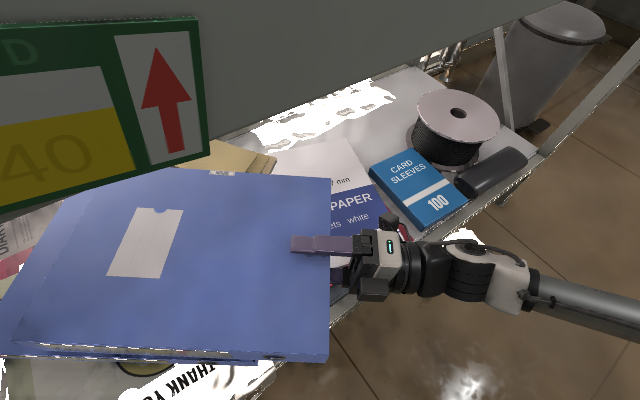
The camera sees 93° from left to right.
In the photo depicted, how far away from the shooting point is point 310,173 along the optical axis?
0.65 m

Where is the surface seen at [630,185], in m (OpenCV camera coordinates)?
(1.068, -0.050, 1.043)

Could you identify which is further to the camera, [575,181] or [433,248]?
[575,181]

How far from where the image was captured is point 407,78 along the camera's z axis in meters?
0.94

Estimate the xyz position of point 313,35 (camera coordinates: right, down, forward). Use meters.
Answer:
(-0.002, -0.047, 0.086)

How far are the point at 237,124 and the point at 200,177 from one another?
37.5cm

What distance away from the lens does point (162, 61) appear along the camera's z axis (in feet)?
0.21

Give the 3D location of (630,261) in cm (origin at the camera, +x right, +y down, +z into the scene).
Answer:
(88.7, 17.6, 86.6)

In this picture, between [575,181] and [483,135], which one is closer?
[483,135]

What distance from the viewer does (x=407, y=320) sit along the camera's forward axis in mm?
729

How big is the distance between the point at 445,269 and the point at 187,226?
1.097 ft

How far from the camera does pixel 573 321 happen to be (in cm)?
34.8

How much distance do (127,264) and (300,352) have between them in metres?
0.22

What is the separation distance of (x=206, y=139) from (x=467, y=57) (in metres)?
1.62

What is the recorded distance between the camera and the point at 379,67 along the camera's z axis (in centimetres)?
11.4

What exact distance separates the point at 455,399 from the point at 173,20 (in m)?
0.80

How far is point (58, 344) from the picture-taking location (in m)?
0.31

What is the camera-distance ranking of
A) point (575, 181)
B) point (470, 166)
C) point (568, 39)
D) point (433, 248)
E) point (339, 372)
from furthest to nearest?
1. point (575, 181)
2. point (568, 39)
3. point (470, 166)
4. point (339, 372)
5. point (433, 248)

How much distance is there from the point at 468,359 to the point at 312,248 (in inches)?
22.30

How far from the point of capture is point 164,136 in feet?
0.26

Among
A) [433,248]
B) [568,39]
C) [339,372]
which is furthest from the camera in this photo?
[568,39]

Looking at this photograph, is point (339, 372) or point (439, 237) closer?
point (439, 237)

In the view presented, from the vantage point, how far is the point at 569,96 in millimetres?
1336
